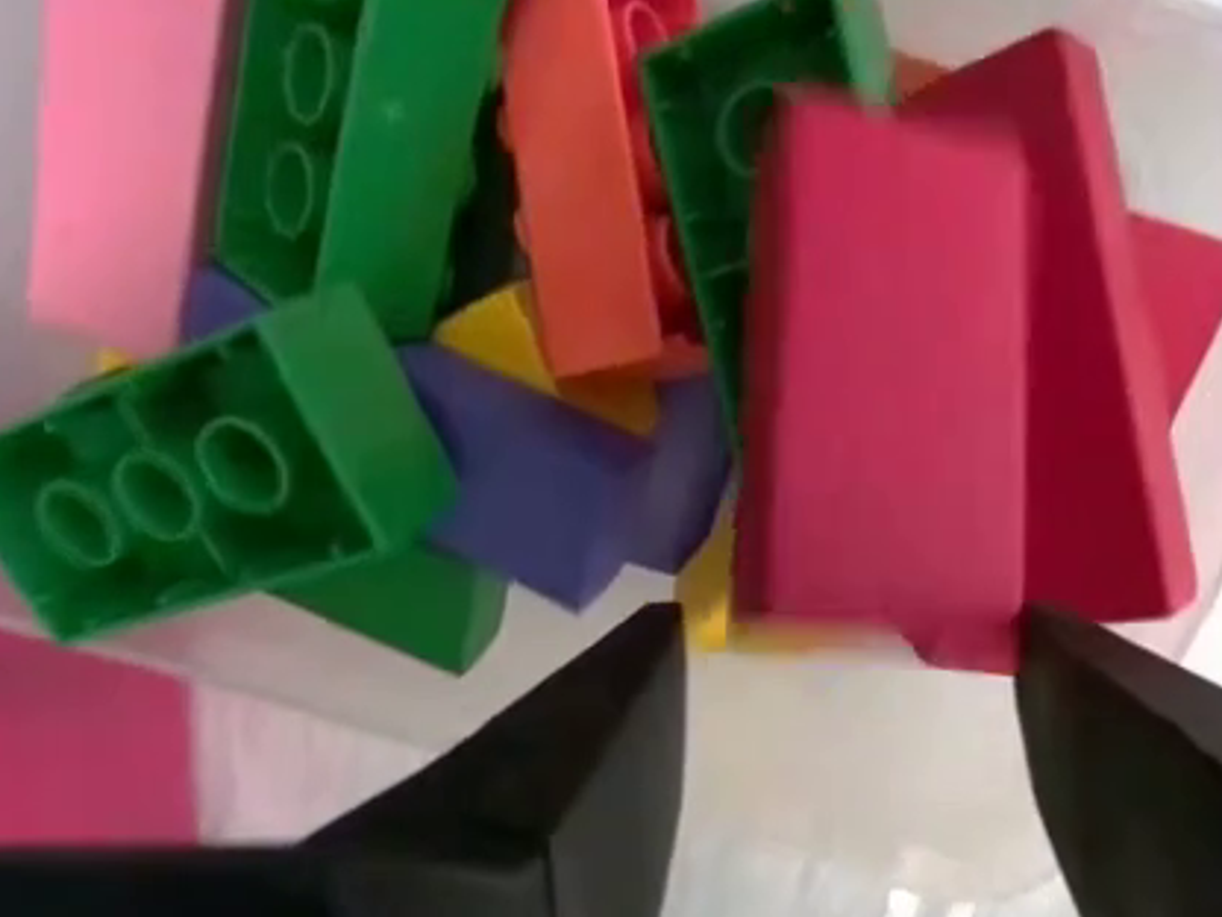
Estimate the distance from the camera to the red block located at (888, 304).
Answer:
Approx. 10.3 cm
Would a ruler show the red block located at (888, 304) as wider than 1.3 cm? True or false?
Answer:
True
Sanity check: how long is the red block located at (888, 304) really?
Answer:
Approx. 5.4 cm
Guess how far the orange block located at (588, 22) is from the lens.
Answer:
Approx. 12.4 cm
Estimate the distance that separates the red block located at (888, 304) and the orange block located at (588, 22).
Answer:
Approx. 5.7 cm
